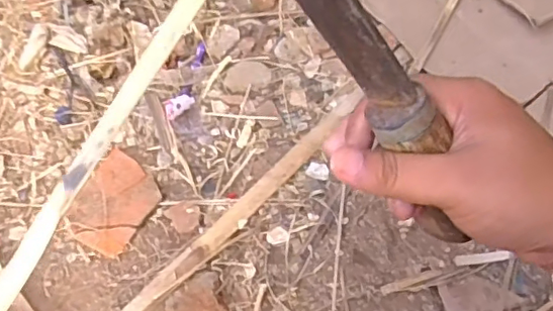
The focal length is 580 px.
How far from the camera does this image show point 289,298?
81.9 centimetres

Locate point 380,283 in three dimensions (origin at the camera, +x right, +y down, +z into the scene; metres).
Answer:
(0.148, 0.182, 0.829)

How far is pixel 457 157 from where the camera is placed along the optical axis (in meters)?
0.274

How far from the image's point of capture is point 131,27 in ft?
3.440

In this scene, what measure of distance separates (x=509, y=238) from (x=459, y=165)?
40 mm

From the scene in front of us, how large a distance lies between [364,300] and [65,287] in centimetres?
43.2

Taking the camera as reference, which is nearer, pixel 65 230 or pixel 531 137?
pixel 531 137

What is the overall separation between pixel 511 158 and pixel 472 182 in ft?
0.074

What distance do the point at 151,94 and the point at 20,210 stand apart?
27.9cm

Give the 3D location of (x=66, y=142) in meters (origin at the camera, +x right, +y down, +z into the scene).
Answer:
(-0.348, -0.021, 0.964)

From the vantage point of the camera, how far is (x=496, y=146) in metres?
0.275

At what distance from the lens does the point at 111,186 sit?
3.024ft

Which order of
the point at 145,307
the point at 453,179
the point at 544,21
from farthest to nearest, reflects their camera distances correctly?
1. the point at 544,21
2. the point at 145,307
3. the point at 453,179

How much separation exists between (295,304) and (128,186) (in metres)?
0.323

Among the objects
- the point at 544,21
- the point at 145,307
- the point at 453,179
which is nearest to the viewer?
the point at 453,179

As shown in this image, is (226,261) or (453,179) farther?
(226,261)

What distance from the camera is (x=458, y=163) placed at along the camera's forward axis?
0.895 feet

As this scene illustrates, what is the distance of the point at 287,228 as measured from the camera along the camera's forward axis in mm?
863

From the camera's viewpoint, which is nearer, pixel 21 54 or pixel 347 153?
pixel 347 153

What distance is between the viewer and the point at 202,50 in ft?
3.399

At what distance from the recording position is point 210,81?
100.8 centimetres

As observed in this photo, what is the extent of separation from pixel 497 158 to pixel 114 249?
0.693m

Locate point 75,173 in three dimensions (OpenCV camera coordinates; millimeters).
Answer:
(-106, 9, 307)
